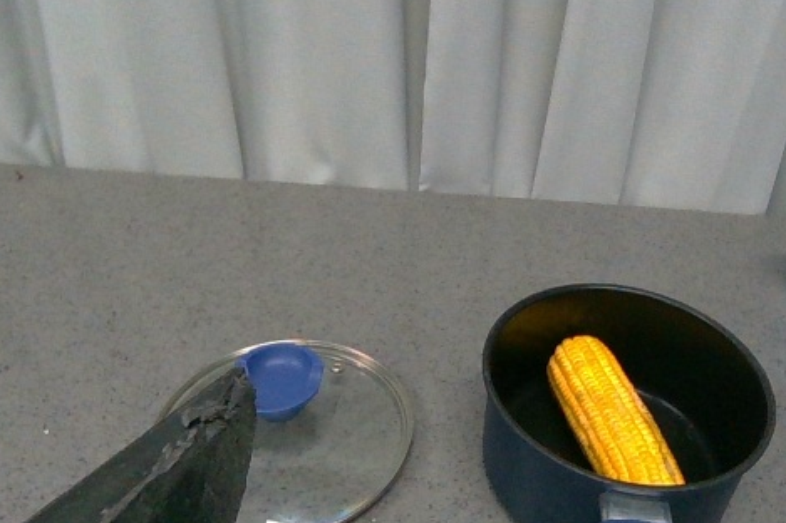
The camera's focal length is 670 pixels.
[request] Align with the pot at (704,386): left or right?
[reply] Right
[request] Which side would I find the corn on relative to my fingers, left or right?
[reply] Right
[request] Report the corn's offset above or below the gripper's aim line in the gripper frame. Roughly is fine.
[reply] Down: 20cm
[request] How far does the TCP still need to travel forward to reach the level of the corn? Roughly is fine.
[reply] 21cm
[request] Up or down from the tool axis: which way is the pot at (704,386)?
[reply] Down
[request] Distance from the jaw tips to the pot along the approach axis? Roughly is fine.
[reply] 27cm
